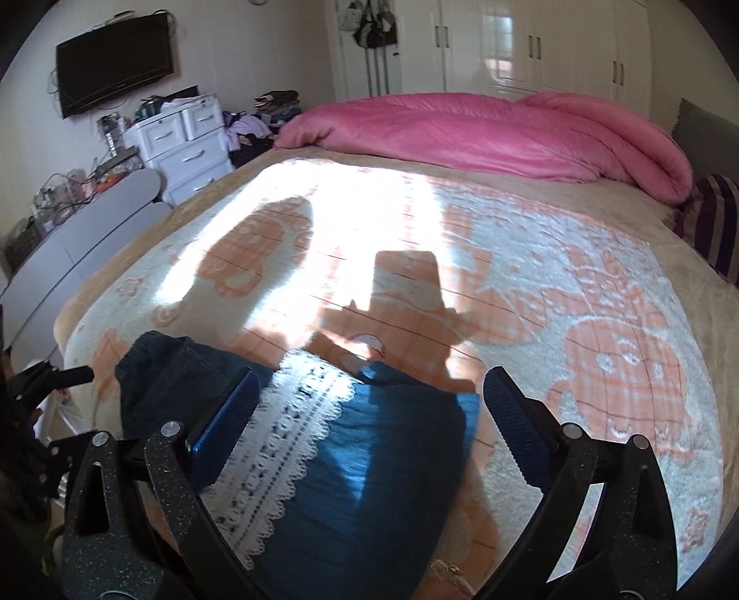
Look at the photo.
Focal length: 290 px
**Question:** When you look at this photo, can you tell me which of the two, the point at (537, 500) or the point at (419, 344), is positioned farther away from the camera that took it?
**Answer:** point at (419, 344)

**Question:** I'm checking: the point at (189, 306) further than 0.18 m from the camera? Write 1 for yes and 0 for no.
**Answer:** 1

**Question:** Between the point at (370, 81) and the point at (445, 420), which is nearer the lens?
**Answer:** point at (445, 420)

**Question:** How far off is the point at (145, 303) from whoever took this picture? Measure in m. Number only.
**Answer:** 0.364

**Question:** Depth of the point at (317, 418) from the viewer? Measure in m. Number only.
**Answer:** 0.212

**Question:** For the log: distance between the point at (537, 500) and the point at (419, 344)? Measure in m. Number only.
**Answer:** 0.195

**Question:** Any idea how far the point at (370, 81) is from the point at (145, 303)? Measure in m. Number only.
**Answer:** 3.349

